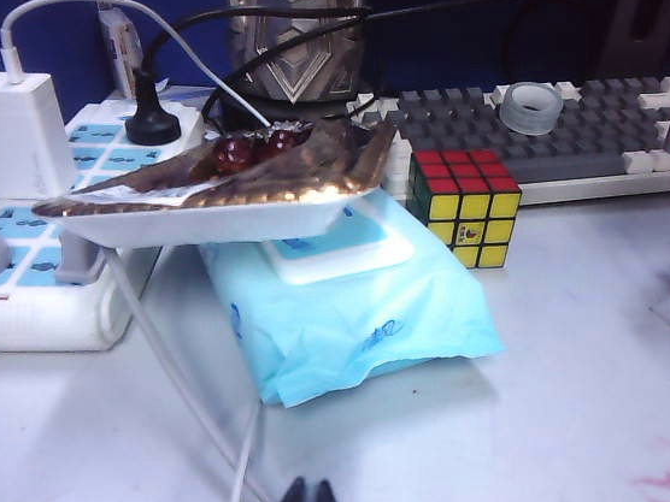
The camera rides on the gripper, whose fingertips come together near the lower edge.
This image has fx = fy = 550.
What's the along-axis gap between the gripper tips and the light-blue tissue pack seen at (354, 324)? approx. 0.139 meters
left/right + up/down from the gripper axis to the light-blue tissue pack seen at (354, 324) 0.004 meters right / 0.064 meters down
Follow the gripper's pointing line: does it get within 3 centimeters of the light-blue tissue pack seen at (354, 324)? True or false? false
